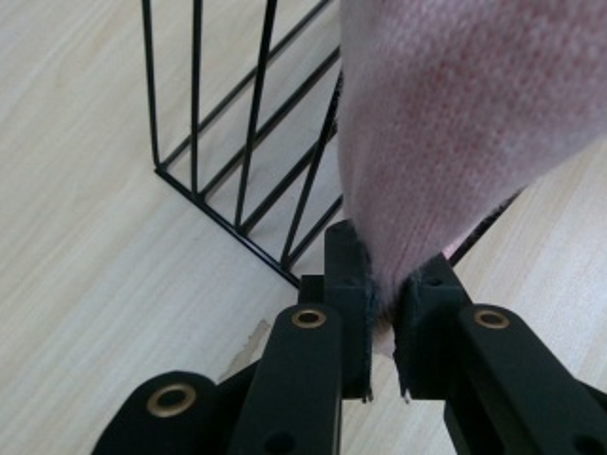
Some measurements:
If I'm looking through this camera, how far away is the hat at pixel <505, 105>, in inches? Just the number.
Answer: 2.4
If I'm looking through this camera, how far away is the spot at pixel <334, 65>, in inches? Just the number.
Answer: 10.3
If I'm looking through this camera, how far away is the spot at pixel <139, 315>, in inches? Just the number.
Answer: 9.0
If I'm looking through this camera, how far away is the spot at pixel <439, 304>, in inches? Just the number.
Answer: 3.1
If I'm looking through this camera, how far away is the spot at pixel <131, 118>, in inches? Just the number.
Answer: 10.4
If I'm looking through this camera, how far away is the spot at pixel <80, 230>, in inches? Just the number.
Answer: 9.7
